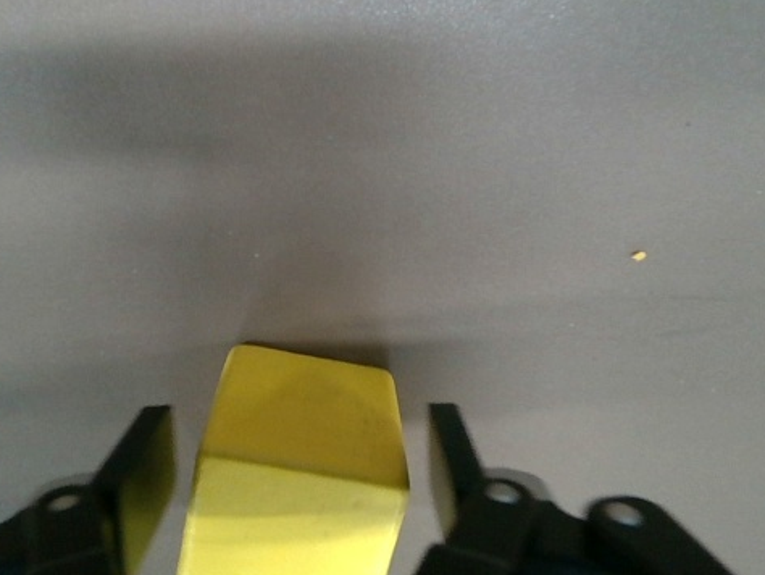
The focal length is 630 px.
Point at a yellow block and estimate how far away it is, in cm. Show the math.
Pixel: (302, 475)
Opposite edges: (198, 463), (405, 501)
Size in pixels = √((405 - 198)² + (501 - 463)²) = 210 px
Real size ≈ 4.5 cm
Distance = focal length × real size / size in pixels = 630 × 4.5 / 210 = 13.5 cm
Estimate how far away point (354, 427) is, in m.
0.151
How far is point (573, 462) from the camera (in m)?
0.189
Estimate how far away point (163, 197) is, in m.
0.164
